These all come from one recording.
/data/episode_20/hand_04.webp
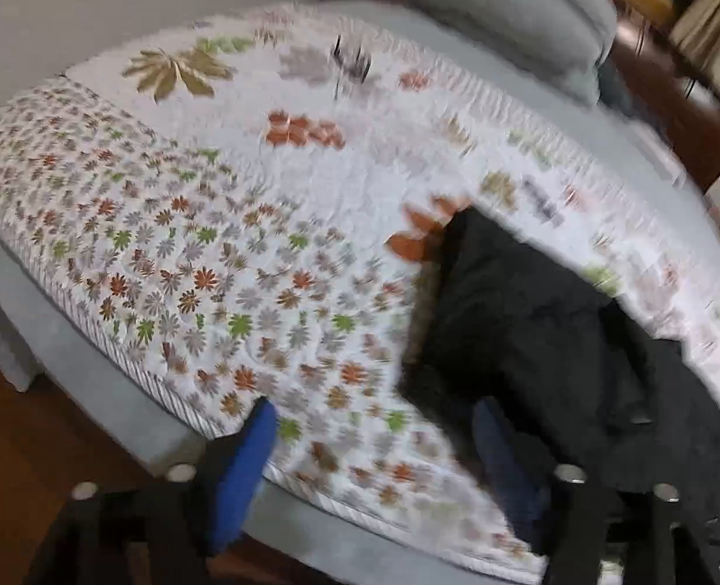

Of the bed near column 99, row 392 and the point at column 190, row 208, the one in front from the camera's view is the bed near column 99, row 392.
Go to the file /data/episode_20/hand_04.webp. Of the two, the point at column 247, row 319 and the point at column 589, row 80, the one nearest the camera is the point at column 247, row 319.
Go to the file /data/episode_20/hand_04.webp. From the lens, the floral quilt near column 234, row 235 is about 23 cm away.
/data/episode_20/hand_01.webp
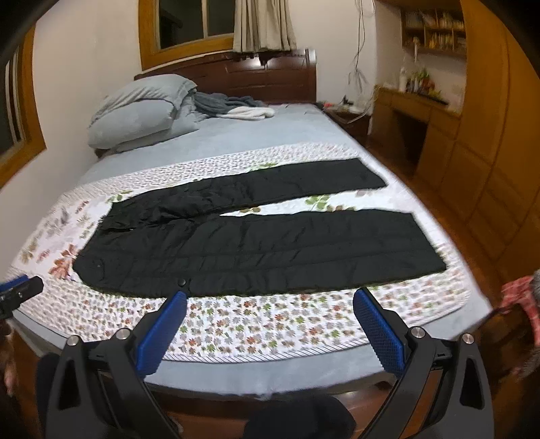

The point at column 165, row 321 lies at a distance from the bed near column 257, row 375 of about 25 cm.
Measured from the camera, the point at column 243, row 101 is 137 cm away.
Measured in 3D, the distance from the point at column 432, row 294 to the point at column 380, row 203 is 30 cm.
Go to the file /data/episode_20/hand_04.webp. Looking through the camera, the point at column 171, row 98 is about 29 cm away.
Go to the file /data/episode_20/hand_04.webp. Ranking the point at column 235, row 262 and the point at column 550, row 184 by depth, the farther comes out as the point at column 550, row 184.
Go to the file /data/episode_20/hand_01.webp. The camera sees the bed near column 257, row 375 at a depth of 26 cm.
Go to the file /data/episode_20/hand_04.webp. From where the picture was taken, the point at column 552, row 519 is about 6 cm away.
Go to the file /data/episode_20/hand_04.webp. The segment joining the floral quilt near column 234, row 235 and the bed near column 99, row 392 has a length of 13 cm.
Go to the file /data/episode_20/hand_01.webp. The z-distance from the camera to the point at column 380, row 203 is 52 cm.
